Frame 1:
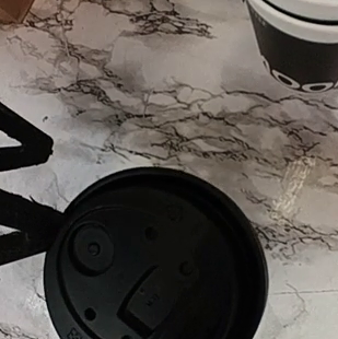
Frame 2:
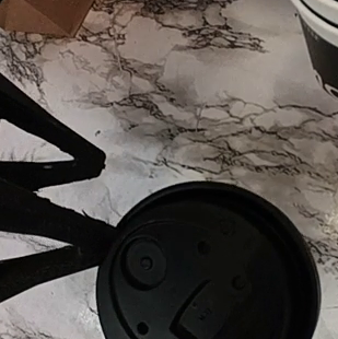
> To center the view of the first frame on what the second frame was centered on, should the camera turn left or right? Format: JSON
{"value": "left"}
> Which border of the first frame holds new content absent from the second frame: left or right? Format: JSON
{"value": "right"}
